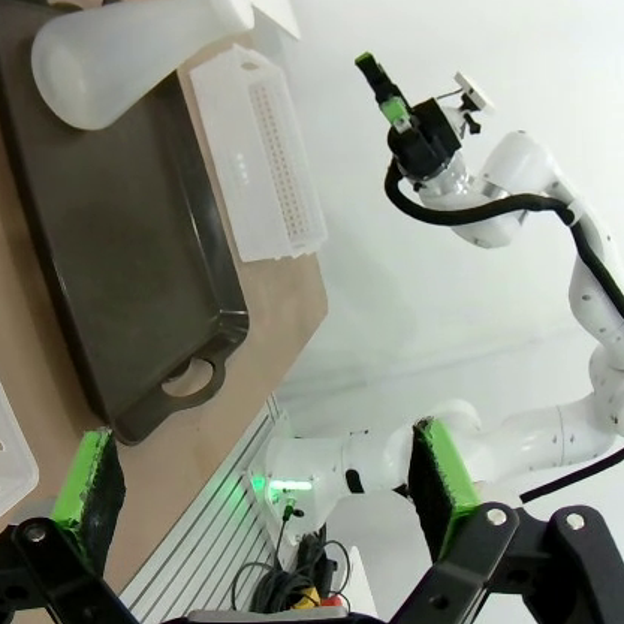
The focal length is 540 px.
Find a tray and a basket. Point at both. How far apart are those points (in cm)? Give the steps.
Tray: at (118, 202), depth ≈ 48.0 cm
Basket: at (241, 90), depth ≈ 65.8 cm
Gap in the image plane ≈ 20.1 cm
Depth gap = 65.8 − 48.0 = 17.8 cm
Straight-line distance = √(gap in the image plane² + depth gap²) = √(20.1² + 17.8²) = 26.8 cm
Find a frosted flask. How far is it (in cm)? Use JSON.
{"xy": [102, 57], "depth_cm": 37.6}
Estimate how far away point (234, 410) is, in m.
0.61
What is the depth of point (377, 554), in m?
1.66
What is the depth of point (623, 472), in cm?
149.3
